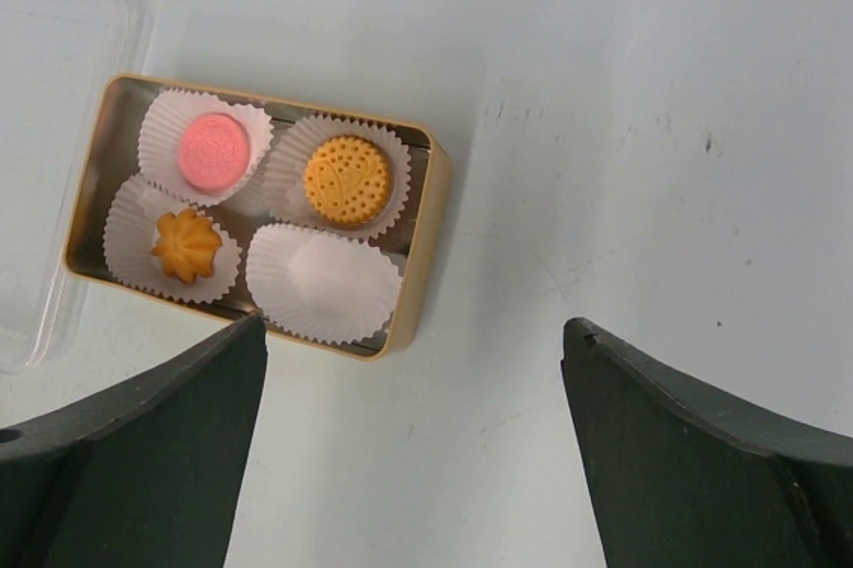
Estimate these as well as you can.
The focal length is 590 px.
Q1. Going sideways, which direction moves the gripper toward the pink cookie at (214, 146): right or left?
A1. Left.

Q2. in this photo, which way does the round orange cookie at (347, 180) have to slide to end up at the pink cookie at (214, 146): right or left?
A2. Left.

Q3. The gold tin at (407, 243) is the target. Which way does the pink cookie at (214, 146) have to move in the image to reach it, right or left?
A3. Right.

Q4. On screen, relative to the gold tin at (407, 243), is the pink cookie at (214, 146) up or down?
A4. Up.

